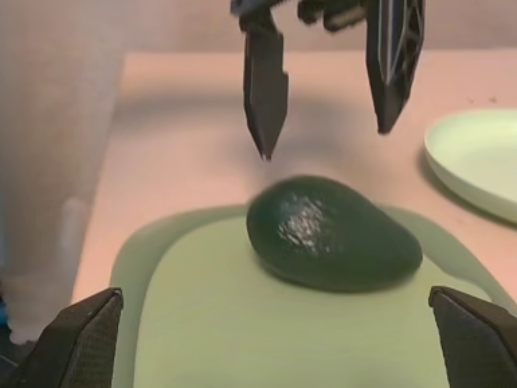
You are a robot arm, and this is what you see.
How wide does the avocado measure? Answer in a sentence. I'd put it at 2.3 inches.
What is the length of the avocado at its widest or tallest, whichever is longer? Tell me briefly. Somewhere around 3.8 inches.
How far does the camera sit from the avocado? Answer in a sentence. Its depth is about 10.7 inches.
